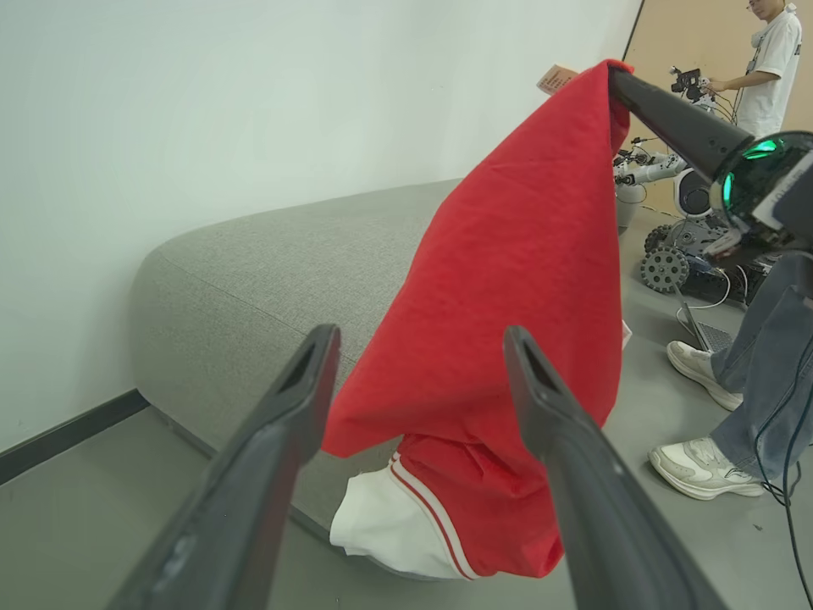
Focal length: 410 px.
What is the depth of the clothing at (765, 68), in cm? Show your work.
Actual size ~ 19.8 cm
Opposite edges: (747, 64), (794, 75)
Apparent size = sqrt((794 - 747)**2 + (75 - 64)**2) = 48 px
Distance from the camera = focal length * actual size / apparent size = 410 * 19.8 / 48 = 169.1 cm
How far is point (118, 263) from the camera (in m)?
0.554
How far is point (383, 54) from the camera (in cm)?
80.3
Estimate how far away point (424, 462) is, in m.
0.309
